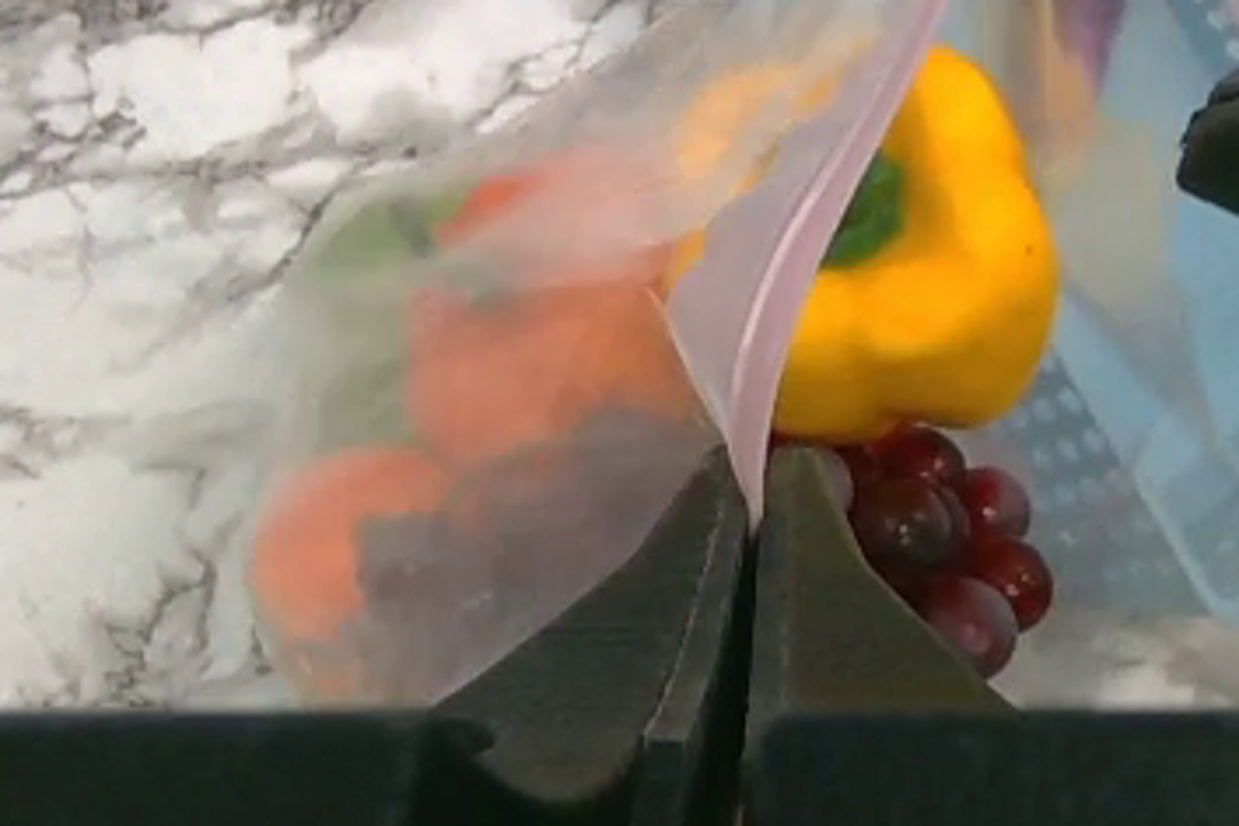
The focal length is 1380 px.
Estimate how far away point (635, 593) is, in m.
0.100
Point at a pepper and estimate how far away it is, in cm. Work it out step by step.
Location: (929, 313)
Endpoints: (878, 435), (1012, 123)
Span in the image = sqrt((1012 - 878)^2 + (435 - 123)^2) = 340 px
True span ≈ 5.7 cm
Distance from the camera = focal length * true span / span in the image = 1380 * 5.7 / 340 = 23.1 cm
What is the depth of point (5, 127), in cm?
39.0
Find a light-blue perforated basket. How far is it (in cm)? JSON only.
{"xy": [1146, 516], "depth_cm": 42.4}
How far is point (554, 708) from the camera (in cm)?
7.9
